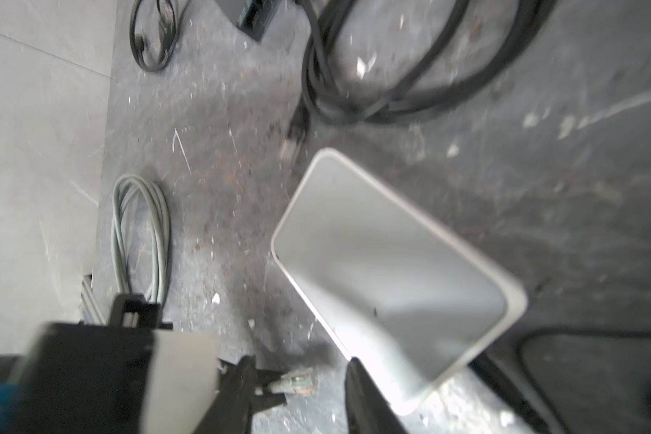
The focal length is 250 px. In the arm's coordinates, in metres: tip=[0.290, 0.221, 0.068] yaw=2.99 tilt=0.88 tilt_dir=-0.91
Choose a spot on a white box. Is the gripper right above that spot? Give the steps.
White box: at (392, 271)
Where the gripper would land: (345, 342)
Error right in the picture ≈ 0.023 m
Error up in the picture ≈ 0.032 m
Picture right, in the arm's axes = (cos(yaw), sin(yaw)) = (cos(2.99), sin(2.99)) = (-0.989, 0.151)
Picture up, in the arm's axes = (-sin(yaw), cos(yaw)) = (-0.151, -0.989)
Move = error right × picture right + error up × picture up = 0.023 × (-0.989, 0.151) + 0.032 × (-0.151, -0.989) = (-0.028, -0.028) m
New position = tip + move = (0.290, 0.221) + (-0.028, -0.028) = (0.262, 0.193) m
Distance to move = √((-0.028)² + (-0.028)²) = 0.040 m
Lined up (within 0.02 m)? 0.040 ≥ 0.02, so no
